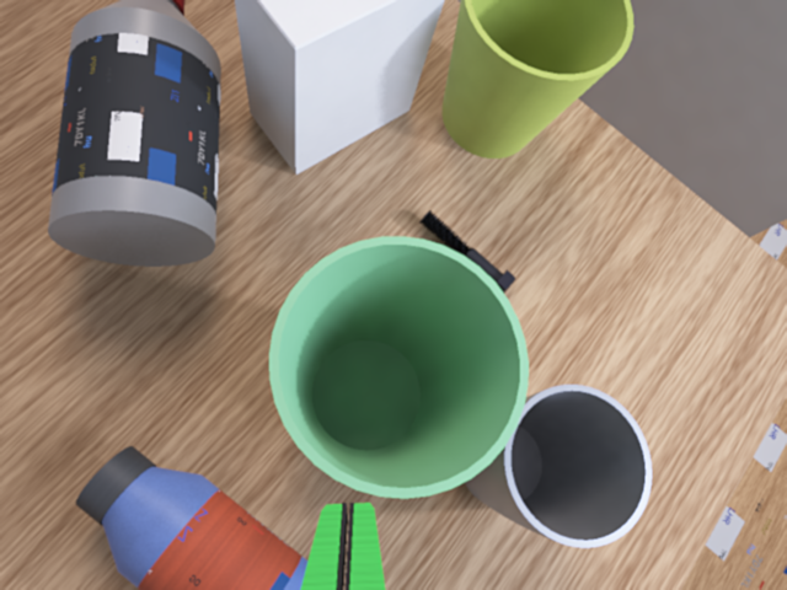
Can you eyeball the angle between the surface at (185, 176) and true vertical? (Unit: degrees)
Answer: 44
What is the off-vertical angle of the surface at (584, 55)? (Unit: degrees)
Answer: 8
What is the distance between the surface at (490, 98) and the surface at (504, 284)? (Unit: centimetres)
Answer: 9.5
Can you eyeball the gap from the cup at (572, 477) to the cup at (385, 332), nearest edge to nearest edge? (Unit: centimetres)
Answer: 0.8
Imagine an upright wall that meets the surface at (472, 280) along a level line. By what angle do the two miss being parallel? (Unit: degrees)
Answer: 8
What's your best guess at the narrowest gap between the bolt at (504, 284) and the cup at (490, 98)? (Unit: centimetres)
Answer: 4.9
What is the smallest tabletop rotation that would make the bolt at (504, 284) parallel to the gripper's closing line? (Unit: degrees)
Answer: 43
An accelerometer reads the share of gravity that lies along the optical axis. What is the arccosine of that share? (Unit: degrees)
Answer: 19
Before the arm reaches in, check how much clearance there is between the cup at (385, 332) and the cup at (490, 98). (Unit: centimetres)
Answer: 10.3
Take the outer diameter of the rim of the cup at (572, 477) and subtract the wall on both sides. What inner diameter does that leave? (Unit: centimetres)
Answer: 5.4
